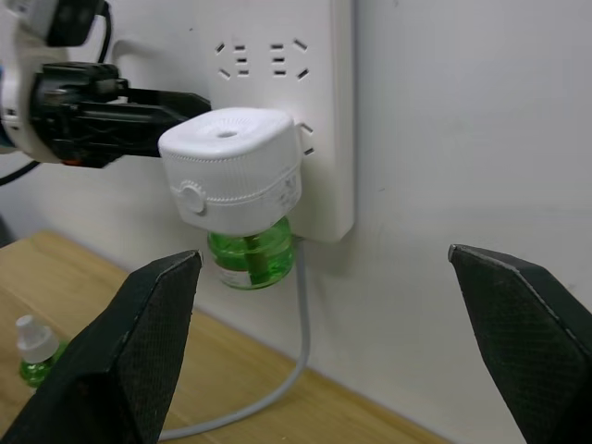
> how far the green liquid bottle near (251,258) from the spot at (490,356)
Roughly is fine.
11 cm.
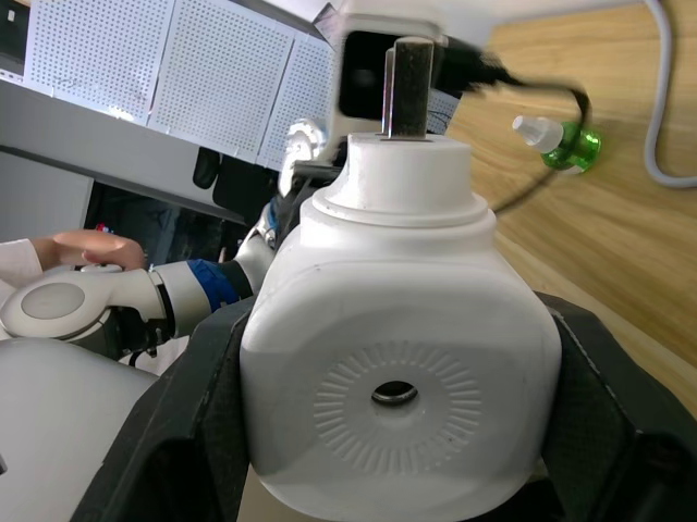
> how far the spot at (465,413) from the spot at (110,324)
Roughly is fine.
30 cm.
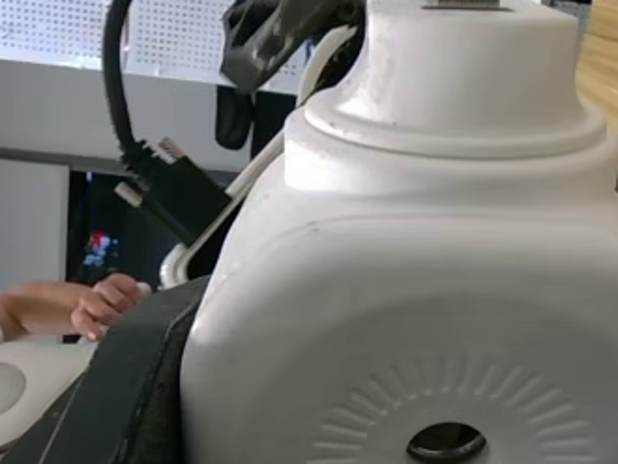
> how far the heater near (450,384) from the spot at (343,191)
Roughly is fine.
2 cm.
